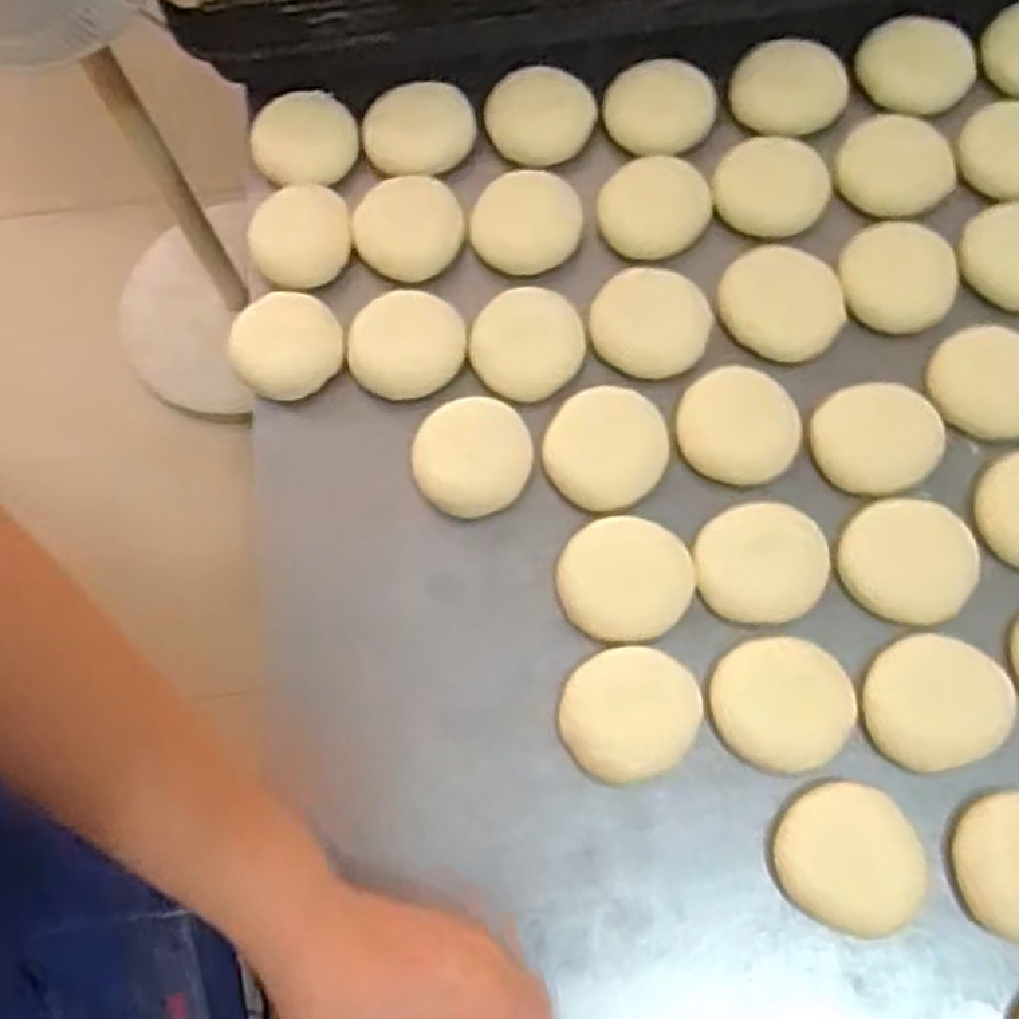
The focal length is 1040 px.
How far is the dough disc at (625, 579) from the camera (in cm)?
54.0
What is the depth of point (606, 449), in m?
0.557
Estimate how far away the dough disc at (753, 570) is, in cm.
53.0
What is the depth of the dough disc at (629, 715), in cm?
51.9
